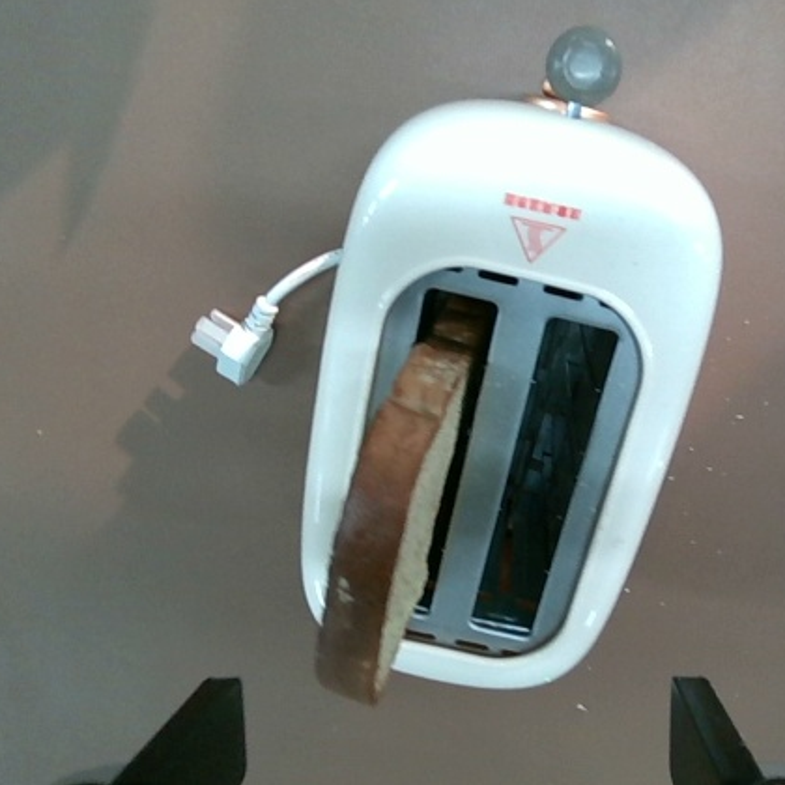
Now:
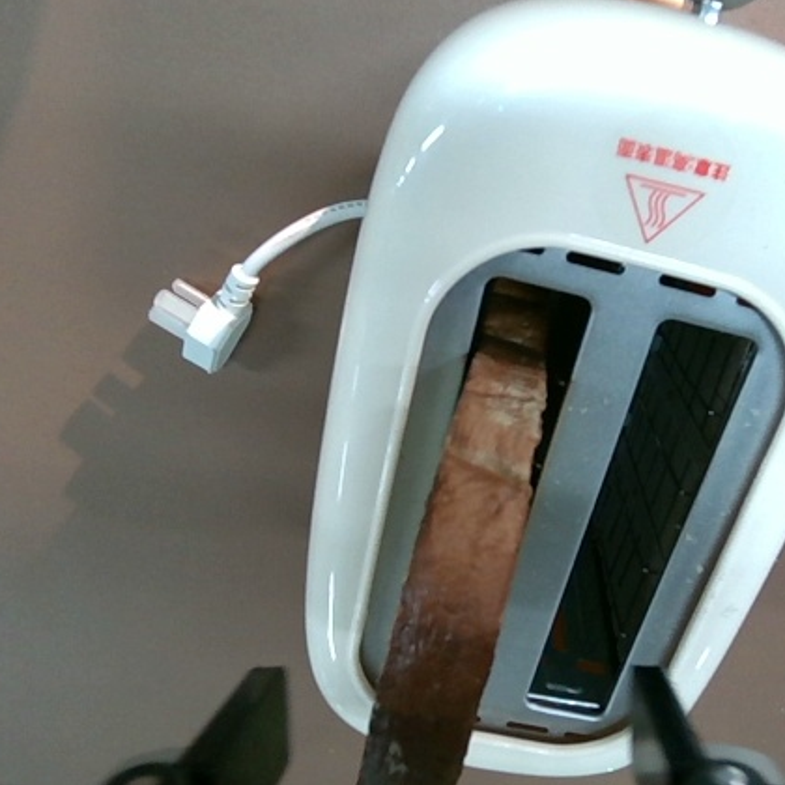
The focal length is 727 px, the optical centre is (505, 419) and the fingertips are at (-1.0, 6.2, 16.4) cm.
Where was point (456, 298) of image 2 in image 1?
[404, 302]
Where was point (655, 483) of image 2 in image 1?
[558, 444]
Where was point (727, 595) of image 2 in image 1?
[615, 529]
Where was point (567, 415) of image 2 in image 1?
[486, 389]
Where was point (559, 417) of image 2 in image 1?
[481, 390]
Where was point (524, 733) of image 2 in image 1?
[469, 649]
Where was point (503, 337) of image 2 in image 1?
[447, 336]
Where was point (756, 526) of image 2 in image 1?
[630, 470]
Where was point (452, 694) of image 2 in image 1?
[379, 543]
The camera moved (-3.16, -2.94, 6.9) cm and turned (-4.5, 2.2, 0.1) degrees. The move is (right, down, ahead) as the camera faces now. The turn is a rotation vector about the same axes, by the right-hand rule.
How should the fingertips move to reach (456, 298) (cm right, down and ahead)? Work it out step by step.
In image 1: (404, 302)
Lens distortion: small
Without the rotation = (404, 302) rotated by (4.5, -2.2, -0.1) degrees = (373, 242)
Shift in x = 373 - 456 = -83 px
Pixels from centre = 373 - 505 = -132 px
Depth = (focal length × move right - pixels from centre × move ahead) / shift = (727 × (-3.16) - (-132) × 6.9) / (-83) = (-2297.32 - (-910.8)) / (-83) = -1386.52 / (-83) = 16.7 cm
Right of the camera = (x - centre x) × depth / focal length = (456 - 505) × 16.7 / 727 = -1.1 cm
Down from the camera = (y - centre y) × depth / focal length = (298 - 419) × 16.7 / 727 = -2.8 cm
Offset = (right, down, depth) - fingertips = (-1.1, -2.8, 16.7) - (-1.0, 6.2, 16.4) = (-0.1, -9.0, 0.3) cm
Between the fingers? no
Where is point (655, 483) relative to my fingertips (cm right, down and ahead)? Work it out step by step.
In image 1: (558, 444)
Lens distortion: small
Without the rotation = (558, 444) rotated by (4.5, -2.2, -0.1) degrees = (530, 387)
Shift in x = 530 - 655 = -125 px
Pixels from centre = 530 - 505 = 25 px
Depth = (focal length × move right - pixels from centre × move ahead) / shift = (727 × (-3.16) - 25 × 6.9) / (-125) = (-2297.32 - 172.5) / (-125) = -2469.82 / (-125) = 19.8 cm
Right of the camera = (x - centre x) × depth / focal length = (655 - 505) × 19.8 / 727 = 4.1 cm
Down from the camera = (y - centre y) × depth / focal length = (483 - 419) × 19.8 / 727 = 1.7 cm
Offset = (right, down, depth) - fingertips = (4.1, 1.7, 19.8) - (-1.0, 6.2, 16.4) = (5.1, -4.5, 3.4) cm
Between the fingers? no
